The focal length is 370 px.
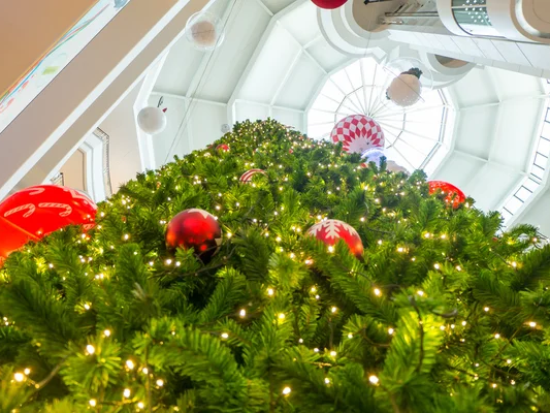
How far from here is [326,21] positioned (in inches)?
359

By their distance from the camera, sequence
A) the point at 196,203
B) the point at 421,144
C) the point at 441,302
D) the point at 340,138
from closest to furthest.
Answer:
the point at 441,302 < the point at 196,203 < the point at 340,138 < the point at 421,144

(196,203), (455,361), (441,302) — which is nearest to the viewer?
(441,302)

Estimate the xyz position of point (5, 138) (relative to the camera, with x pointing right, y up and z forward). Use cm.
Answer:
(-335, 84, 446)

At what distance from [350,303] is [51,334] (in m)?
0.76

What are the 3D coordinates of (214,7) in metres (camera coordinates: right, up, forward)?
(-1.77, 5.76, 10.58)

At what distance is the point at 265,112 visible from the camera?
548 inches

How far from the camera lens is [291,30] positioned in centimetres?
1247

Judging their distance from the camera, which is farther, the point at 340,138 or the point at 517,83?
the point at 517,83

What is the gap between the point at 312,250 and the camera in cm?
105

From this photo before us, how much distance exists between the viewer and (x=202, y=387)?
754mm

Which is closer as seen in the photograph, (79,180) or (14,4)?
(14,4)

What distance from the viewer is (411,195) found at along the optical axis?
7.69 ft

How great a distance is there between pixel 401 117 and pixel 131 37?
1219 centimetres

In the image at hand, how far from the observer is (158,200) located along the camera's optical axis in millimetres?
1974

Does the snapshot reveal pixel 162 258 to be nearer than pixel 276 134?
Yes

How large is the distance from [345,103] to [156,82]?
24.8 ft

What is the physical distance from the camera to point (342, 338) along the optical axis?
3.28 feet

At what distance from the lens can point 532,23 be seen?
403cm

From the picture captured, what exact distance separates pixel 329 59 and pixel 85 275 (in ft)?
46.8

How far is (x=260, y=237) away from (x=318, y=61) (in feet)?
45.9

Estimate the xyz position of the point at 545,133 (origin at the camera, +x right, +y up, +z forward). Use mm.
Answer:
(8416, 2267, 11680)

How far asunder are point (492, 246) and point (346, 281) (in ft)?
3.51
